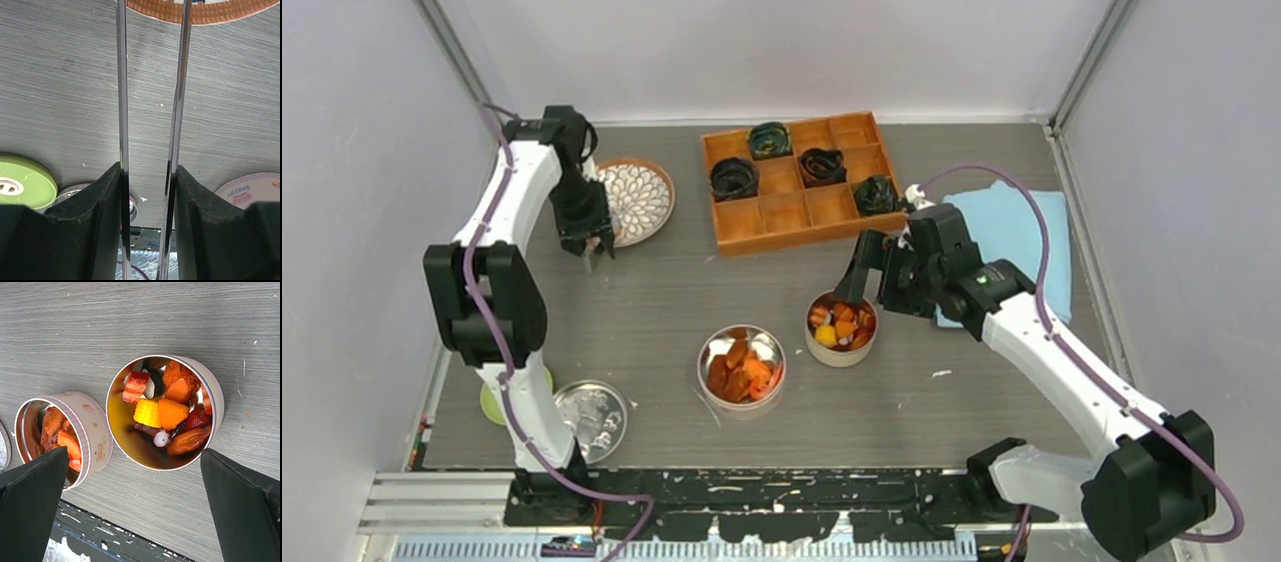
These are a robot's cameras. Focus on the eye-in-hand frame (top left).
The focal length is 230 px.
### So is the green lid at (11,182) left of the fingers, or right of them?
left

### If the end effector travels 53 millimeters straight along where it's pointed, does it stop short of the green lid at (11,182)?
Yes

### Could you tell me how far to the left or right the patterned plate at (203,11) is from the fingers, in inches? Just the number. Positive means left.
-1.4

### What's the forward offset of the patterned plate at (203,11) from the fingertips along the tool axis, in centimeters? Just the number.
8.0

